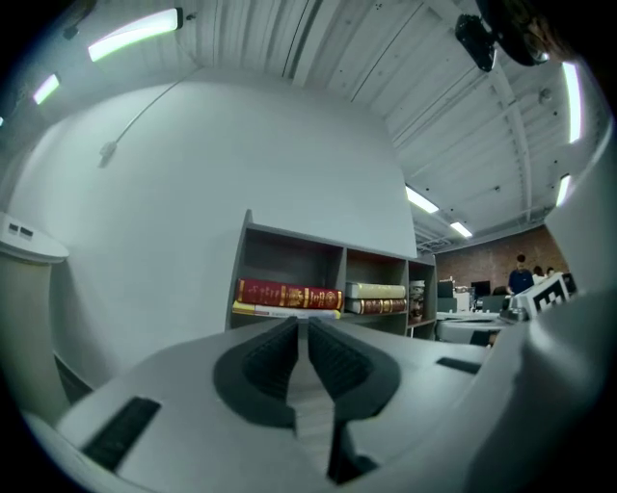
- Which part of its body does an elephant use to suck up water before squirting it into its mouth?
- An elephant uses its trunk.
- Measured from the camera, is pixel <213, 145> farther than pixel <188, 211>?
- Yes
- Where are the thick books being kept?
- In the grey shelf unit.
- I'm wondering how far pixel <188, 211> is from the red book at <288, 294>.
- 19.2 in
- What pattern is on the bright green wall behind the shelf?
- The wall is plain white, with no pattern.
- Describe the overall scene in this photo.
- A fisheye view shows a dark gripper in front of a grey shelf unit holding a few thick books, set against a plain pale wall. To the right, the room opens into a work area with desks, screens and people in front of a brown wall. Long bright lights hang from a ribbed ceiling.
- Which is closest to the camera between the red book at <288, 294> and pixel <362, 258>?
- The red book at <288, 294>
